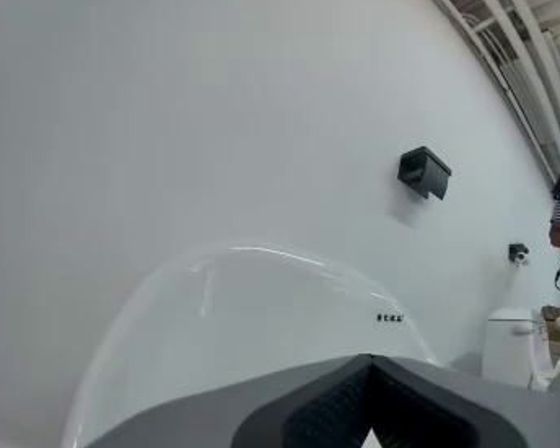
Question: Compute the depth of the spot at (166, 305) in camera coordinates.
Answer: Somewhere near 20.9 cm.

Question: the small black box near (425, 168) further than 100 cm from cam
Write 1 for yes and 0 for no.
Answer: 0

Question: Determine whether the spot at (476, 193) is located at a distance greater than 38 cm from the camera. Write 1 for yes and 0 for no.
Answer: 1

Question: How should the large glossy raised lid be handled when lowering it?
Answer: Hold its edge and lower slowly

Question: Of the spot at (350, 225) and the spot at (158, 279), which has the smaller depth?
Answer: That's the spot at (158, 279).

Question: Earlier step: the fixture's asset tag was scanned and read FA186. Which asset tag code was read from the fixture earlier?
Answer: Asset tag FA186

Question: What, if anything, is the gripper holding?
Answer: The gripper does not appear to be holding anything.

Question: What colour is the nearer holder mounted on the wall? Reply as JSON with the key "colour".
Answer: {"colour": "black"}

